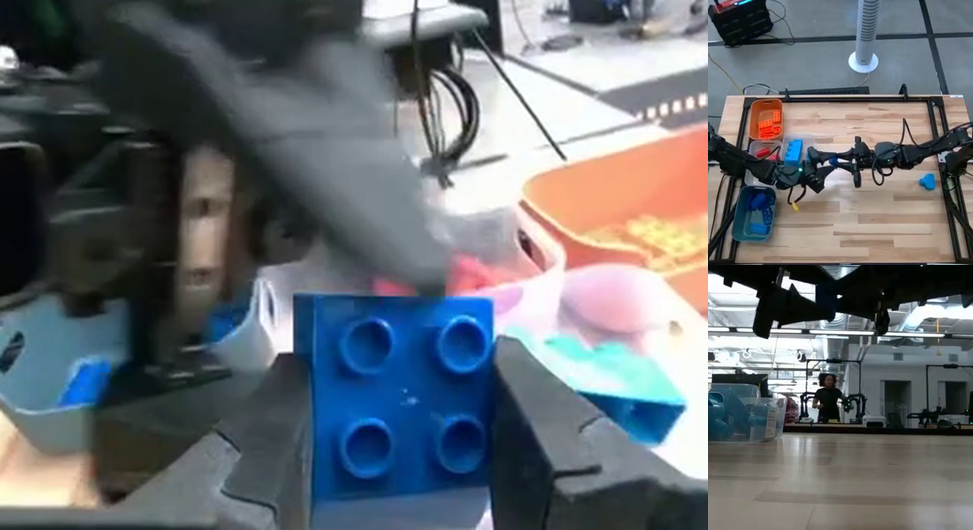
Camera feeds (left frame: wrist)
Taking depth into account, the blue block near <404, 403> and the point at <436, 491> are 0.014 m apart.
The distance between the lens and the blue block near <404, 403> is 0.095 m.
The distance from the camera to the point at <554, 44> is 4.333 m.
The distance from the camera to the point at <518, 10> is 4.904 m.
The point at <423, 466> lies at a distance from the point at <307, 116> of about 0.059 m.
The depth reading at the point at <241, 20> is 0.121 m.
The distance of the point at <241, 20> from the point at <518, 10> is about 5.305 m.
